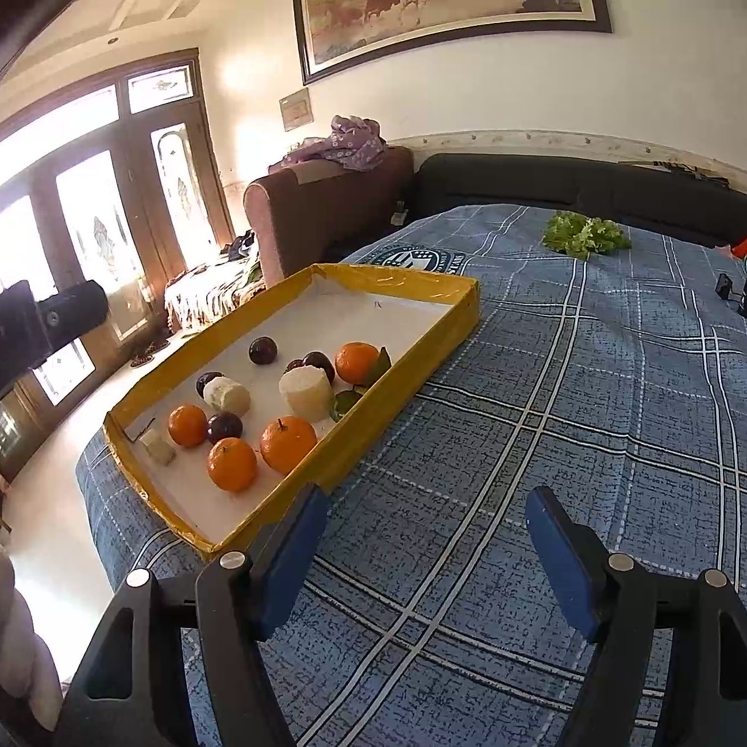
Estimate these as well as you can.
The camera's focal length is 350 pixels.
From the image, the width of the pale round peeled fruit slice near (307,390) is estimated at 34 mm.
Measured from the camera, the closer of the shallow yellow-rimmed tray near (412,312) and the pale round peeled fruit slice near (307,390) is the pale round peeled fruit slice.
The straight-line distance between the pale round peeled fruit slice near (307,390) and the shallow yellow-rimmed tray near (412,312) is 170 mm.
